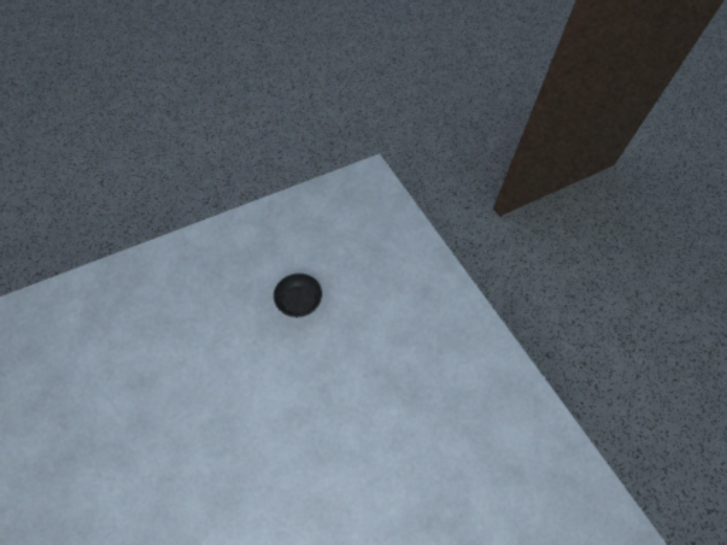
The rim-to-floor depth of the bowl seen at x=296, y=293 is 2 centimeters.
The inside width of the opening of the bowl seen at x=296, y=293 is 7 centimeters.
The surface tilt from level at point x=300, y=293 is 2 degrees.
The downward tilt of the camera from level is 59 degrees.
